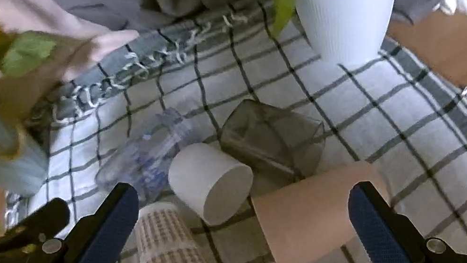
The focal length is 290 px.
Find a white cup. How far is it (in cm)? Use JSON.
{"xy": [211, 183], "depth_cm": 24.5}
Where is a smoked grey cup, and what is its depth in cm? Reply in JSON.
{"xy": [272, 145], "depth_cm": 27.0}
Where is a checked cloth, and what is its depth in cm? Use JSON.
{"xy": [404, 122], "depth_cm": 29.2}
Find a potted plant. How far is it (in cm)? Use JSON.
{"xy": [343, 4], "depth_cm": 27.7}
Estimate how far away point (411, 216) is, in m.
0.23
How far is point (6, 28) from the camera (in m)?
0.32
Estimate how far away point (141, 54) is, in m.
0.46
